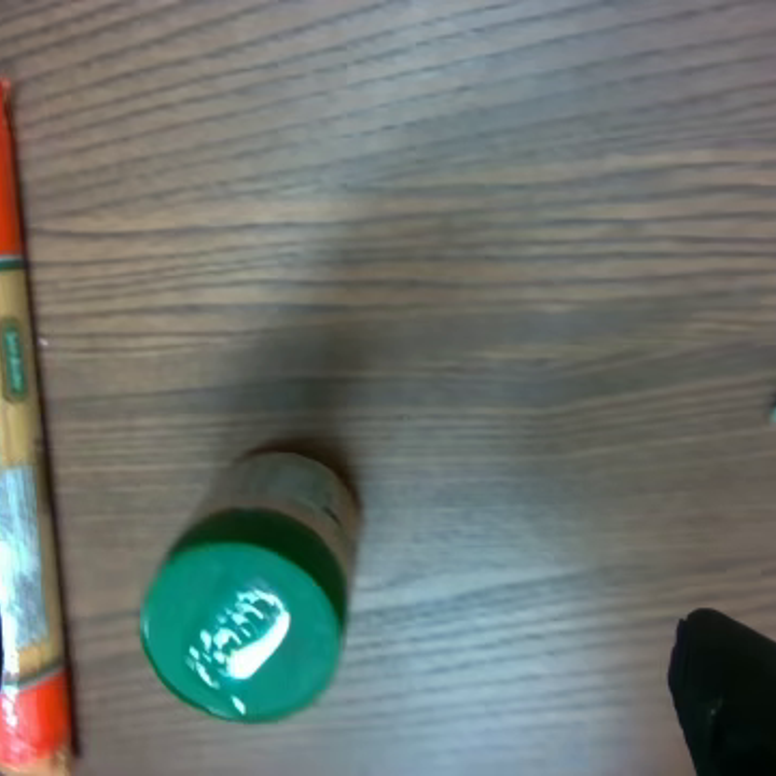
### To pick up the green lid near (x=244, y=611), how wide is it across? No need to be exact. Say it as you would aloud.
sixty millimetres

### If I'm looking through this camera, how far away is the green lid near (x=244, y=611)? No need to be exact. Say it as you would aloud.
two hundred eight millimetres

